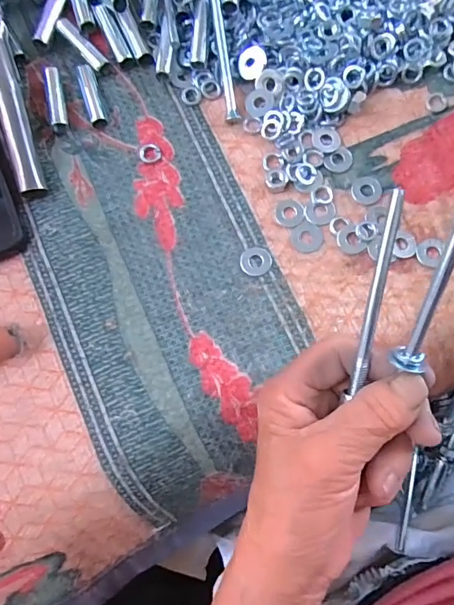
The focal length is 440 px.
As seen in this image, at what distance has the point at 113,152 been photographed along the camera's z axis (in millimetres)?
290

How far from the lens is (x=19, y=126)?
0.905 ft

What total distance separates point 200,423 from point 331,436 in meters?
0.09

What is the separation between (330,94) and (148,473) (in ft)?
0.84

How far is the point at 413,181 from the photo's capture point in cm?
27.8

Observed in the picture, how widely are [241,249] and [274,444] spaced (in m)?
0.12

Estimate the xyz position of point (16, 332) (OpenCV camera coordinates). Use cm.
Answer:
(-12.1, 1.7, 25.5)

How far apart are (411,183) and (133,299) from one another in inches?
7.37

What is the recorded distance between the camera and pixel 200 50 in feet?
0.95

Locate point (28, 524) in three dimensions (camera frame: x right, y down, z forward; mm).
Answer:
(-111, 124, 247)

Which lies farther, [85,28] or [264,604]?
[85,28]

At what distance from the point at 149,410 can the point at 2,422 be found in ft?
0.28

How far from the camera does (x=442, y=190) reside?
0.904ft

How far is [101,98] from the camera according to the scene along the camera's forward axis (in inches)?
11.78

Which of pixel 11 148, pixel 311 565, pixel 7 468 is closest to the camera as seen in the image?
pixel 311 565

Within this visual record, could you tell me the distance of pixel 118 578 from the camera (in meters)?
0.29

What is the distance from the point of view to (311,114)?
0.930 ft

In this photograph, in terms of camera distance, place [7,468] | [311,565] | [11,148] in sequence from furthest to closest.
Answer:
[11,148]
[7,468]
[311,565]

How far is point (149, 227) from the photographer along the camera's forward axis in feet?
0.92

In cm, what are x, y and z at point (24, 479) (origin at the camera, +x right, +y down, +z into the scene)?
(-11.3, 9.9, 24.7)

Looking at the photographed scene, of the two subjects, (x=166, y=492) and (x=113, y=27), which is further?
(x=113, y=27)

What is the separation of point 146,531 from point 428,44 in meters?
0.36
